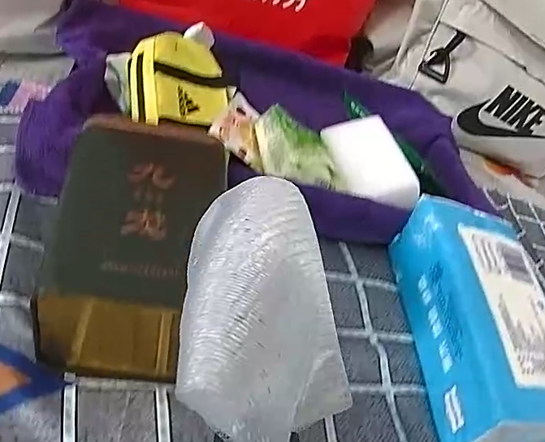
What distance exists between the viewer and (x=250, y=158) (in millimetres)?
334

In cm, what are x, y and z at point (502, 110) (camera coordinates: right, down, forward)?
(25.6, -13.4, 51.5)

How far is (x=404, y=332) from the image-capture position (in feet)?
1.00

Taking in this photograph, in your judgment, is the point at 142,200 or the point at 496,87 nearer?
the point at 142,200

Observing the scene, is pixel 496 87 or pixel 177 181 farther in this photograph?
pixel 496 87

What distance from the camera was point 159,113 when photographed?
0.31 metres

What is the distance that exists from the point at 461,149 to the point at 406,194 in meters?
0.26

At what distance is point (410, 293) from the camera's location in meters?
0.31

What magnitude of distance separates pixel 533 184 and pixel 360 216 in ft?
1.28

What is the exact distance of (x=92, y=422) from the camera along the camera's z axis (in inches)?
7.67

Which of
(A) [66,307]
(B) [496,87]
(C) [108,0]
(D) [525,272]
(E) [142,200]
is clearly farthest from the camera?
(B) [496,87]

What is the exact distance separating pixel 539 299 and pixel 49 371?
0.952ft

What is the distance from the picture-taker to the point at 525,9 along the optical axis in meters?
0.59

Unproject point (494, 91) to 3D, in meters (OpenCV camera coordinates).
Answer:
(0.241, -0.152, 0.502)

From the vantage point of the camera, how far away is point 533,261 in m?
0.43

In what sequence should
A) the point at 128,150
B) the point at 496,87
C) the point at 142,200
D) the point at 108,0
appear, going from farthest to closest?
1. the point at 496,87
2. the point at 108,0
3. the point at 128,150
4. the point at 142,200

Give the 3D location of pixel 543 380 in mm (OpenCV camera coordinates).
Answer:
(153, 82, 239)

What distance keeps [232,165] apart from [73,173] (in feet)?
0.42

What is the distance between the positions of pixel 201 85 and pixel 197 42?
0.05 meters

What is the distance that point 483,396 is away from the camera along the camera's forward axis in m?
0.23

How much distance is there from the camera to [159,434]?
20.2 centimetres

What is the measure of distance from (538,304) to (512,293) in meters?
0.03
